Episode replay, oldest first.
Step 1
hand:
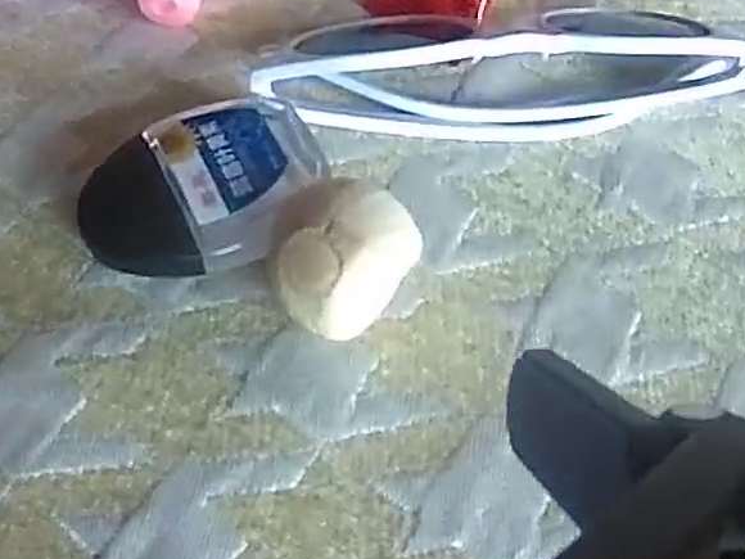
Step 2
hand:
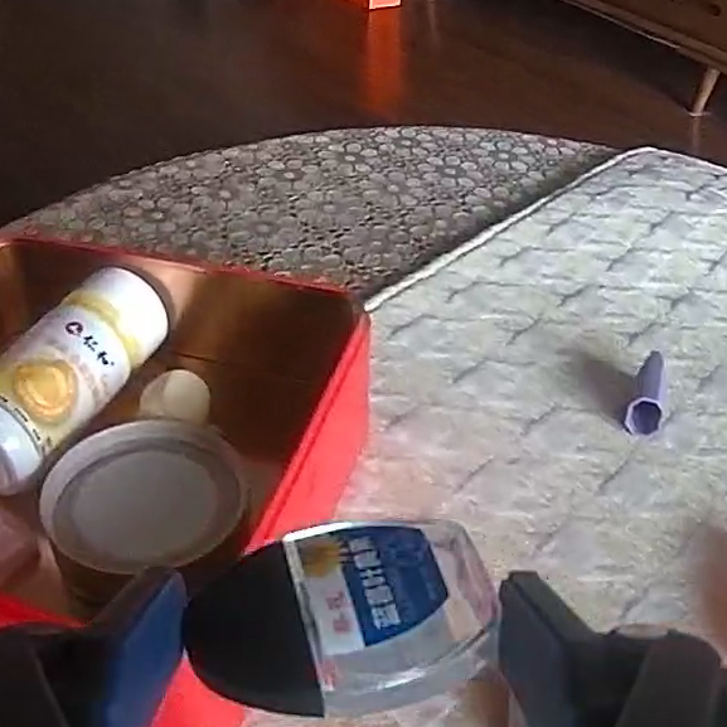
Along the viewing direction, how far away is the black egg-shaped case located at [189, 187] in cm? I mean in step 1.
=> 20.0 centimetres.
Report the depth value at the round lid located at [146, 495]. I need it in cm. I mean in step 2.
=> 33.6 centimetres.
